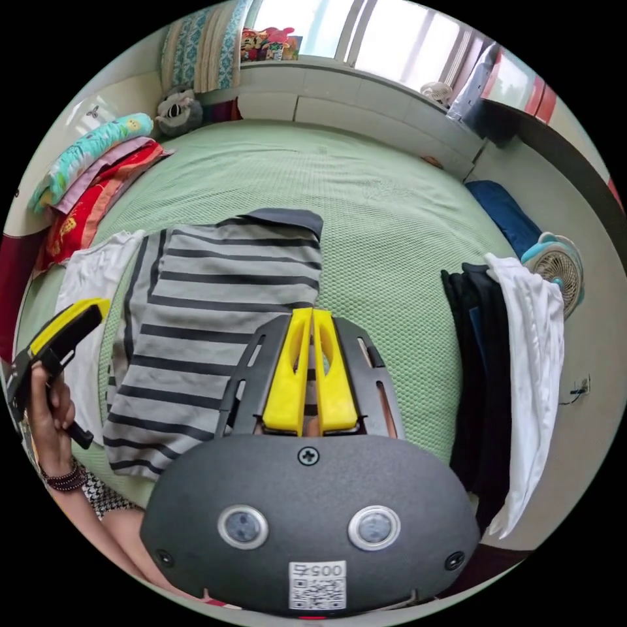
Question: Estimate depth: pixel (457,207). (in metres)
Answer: About 0.54m.

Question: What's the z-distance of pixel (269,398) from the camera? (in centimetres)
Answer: About 7cm.

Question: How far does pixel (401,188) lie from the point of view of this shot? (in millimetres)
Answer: About 484mm.

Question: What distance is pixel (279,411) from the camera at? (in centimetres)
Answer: About 6cm.

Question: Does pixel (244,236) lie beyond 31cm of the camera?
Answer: No.

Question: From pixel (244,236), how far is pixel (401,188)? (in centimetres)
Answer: About 57cm.

